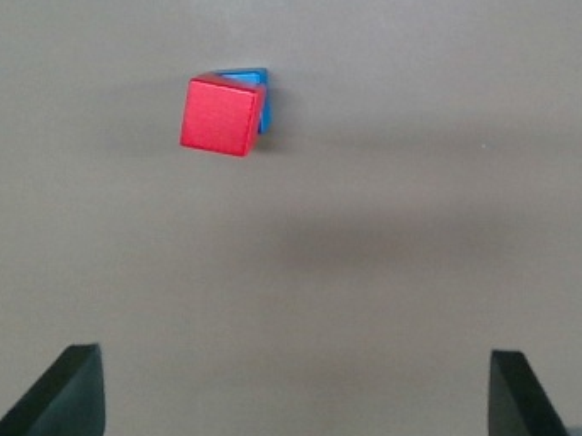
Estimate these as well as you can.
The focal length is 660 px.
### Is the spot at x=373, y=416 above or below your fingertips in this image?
below

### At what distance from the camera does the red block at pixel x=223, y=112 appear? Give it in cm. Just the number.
46.0

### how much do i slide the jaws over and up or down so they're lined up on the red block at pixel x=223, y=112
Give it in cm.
7.2 to the left / 3.4 up

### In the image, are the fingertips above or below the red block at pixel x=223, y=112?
below

